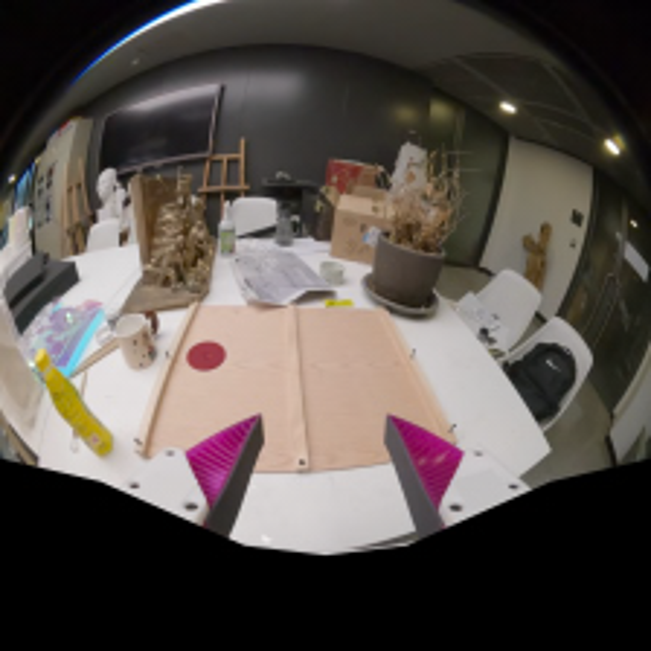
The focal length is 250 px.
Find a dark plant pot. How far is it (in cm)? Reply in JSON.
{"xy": [408, 274], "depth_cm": 70.2}
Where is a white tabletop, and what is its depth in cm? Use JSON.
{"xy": [510, 437], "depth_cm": 41.5}
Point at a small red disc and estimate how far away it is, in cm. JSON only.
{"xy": [207, 356], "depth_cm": 51.6}
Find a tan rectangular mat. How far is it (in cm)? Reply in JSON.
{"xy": [306, 379], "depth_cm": 50.9}
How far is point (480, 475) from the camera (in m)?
0.076
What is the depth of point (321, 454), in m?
0.376
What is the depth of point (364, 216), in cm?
94.7
